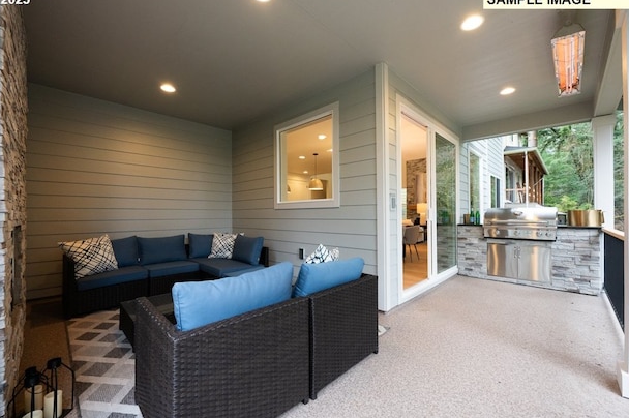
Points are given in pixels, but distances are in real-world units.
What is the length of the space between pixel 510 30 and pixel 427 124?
1.53 m

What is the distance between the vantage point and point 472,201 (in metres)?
5.63

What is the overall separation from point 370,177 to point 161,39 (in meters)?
2.54

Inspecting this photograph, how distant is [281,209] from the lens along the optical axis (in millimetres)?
4309

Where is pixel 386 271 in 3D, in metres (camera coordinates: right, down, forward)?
(0.80, 0.70, 2.99)

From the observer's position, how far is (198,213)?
16.1 ft

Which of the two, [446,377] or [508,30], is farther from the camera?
[508,30]

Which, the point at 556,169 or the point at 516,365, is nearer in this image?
the point at 516,365

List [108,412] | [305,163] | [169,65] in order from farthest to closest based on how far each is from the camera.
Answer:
1. [305,163]
2. [169,65]
3. [108,412]

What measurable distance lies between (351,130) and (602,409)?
3022mm

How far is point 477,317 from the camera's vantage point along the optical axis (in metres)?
2.87

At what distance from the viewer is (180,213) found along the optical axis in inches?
185

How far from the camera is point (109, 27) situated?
2.44 metres

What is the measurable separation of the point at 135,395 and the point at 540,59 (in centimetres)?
474

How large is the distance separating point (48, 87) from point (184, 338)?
4398mm

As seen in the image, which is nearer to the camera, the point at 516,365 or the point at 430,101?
the point at 516,365

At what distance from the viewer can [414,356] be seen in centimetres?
211

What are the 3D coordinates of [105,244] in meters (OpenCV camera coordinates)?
(-2.62, 0.45, 3.36)

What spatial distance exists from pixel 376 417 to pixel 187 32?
3.35 metres

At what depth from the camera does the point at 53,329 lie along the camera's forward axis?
2622mm

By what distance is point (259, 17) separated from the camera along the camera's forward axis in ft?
7.61

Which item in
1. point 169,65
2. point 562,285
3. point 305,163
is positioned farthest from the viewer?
point 305,163

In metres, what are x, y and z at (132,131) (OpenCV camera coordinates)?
(-2.84, -1.20, 4.20)
